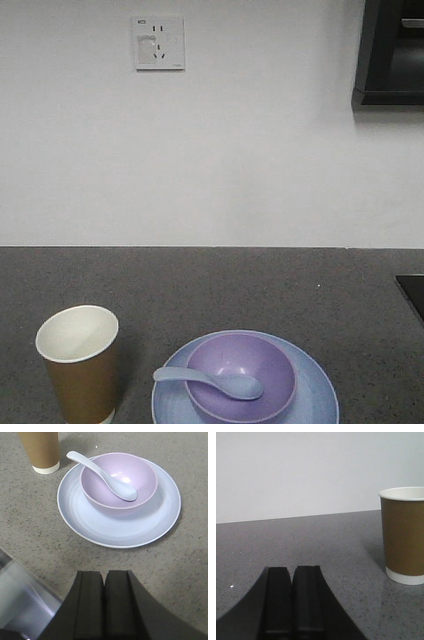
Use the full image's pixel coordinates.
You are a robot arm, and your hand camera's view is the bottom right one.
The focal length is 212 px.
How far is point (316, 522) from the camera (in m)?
0.631
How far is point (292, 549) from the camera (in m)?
0.469
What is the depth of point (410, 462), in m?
0.656
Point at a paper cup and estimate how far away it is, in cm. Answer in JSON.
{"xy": [409, 535], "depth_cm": 28.1}
